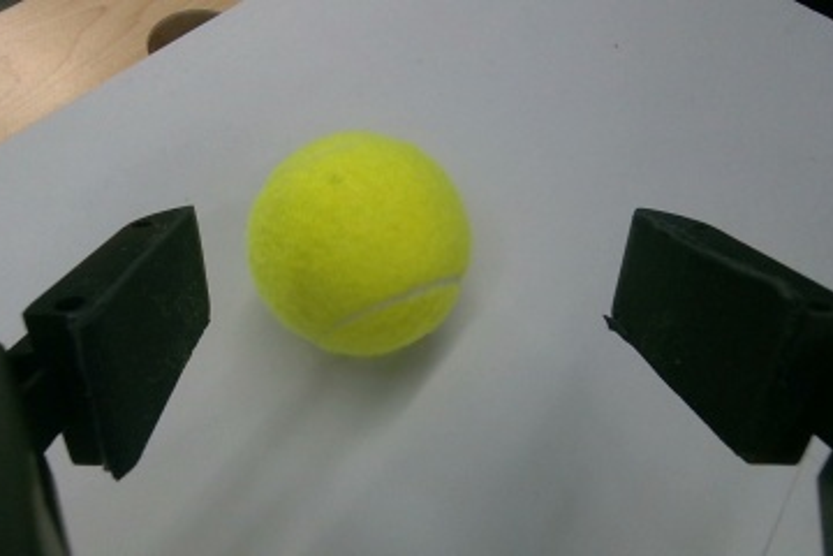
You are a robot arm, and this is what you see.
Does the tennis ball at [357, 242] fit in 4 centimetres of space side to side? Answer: no
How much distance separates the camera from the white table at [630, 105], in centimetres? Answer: 24.0 centimetres
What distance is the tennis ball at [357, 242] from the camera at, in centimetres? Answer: 12.5 centimetres
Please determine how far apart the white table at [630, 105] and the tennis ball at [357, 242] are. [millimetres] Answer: 186 millimetres
